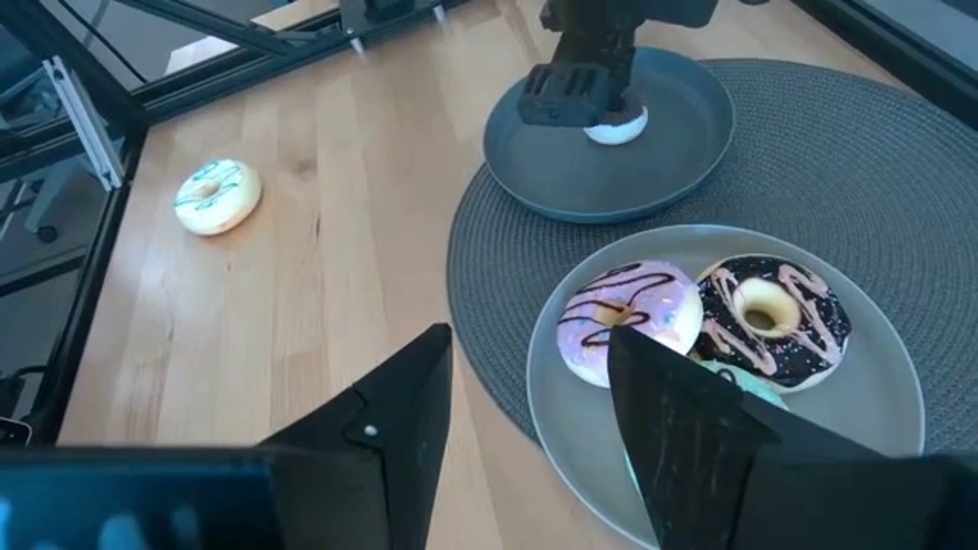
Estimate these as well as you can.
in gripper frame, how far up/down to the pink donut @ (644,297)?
down: 5.1 centimetres
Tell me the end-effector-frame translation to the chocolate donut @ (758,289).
right: 14.2 centimetres; down: 5.0 centimetres; forward: 16.4 centimetres
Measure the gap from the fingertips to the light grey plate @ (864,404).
about 23.6 centimetres
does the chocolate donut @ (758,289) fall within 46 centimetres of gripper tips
yes
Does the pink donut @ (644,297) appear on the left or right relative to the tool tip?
right
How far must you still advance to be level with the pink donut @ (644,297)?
about 15.6 centimetres
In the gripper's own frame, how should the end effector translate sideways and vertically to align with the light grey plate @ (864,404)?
right: 18.2 centimetres; down: 9.5 centimetres
